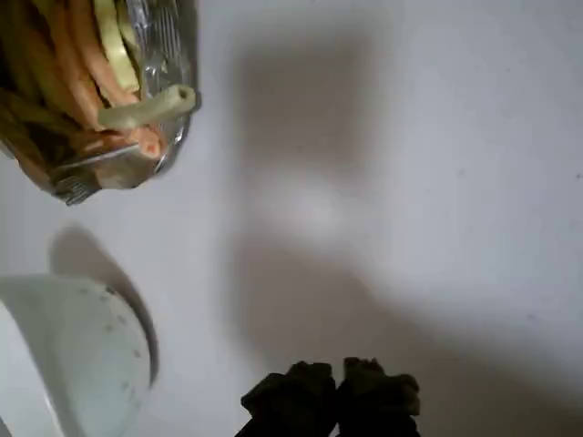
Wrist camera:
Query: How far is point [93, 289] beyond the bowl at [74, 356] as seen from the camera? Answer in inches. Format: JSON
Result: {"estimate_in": 1.6}
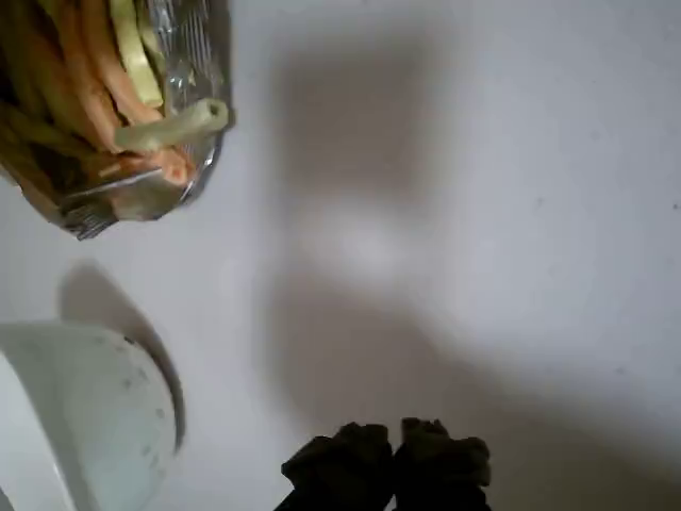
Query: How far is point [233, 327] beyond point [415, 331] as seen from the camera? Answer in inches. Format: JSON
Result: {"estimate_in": 1.7}
